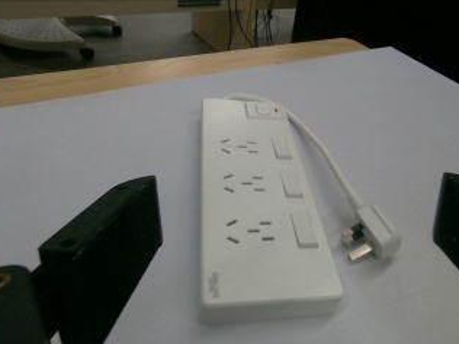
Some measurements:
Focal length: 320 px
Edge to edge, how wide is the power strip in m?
Roughly 0.083 m
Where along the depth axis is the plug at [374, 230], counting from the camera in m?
Roughly 0.221 m
